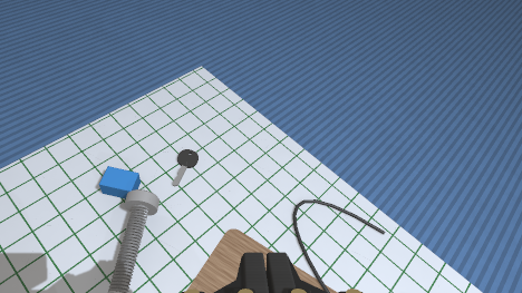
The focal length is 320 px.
end effector proximity winner the bolt vs the block seen at [118, 182]: the bolt
the key seen at [185, 163] horizontal side vs hand: left
Euclidean distance to the point at [135, 126] from fingertips: 38.7cm
